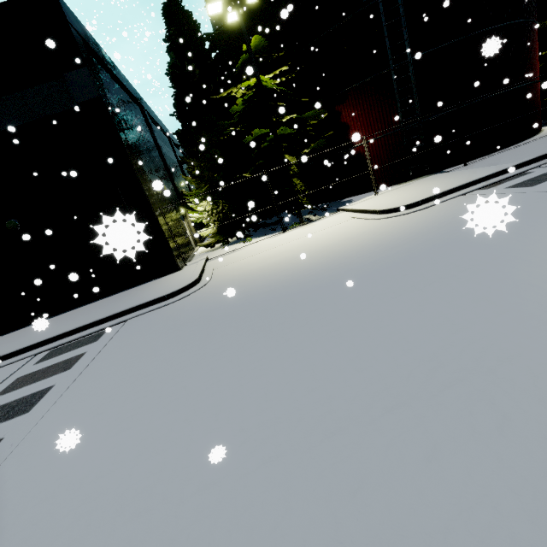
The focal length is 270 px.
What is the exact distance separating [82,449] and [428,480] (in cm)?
408

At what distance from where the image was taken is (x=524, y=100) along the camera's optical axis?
15.7 metres

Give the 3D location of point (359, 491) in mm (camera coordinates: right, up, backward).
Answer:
(659, -1675, -2098)

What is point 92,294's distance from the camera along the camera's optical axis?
12.6m

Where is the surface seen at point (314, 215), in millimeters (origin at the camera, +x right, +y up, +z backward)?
(2348, 3268, -15492)

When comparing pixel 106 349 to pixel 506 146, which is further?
pixel 506 146

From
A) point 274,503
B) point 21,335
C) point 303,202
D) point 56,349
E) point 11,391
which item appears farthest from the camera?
point 303,202

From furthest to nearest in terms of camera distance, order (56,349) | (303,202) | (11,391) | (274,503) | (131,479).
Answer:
(303,202) > (56,349) > (11,391) > (131,479) > (274,503)

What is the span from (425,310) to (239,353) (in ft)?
9.62

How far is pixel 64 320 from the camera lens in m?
10.9

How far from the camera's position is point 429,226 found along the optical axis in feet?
24.8

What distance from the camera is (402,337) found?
359 centimetres

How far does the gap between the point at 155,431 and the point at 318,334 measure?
2.58 metres

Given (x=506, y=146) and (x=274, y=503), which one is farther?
(x=506, y=146)

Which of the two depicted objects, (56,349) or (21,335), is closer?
(56,349)

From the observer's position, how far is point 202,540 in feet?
7.01

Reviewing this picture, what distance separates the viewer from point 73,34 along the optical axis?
10.1 m

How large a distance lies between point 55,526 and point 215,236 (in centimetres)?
1466

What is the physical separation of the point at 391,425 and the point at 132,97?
21249 millimetres

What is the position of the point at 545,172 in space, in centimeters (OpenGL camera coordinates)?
(876, 326, -880)

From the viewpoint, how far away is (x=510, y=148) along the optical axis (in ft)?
48.2

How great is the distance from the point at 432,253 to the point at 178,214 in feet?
52.2

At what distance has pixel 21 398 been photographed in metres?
5.86
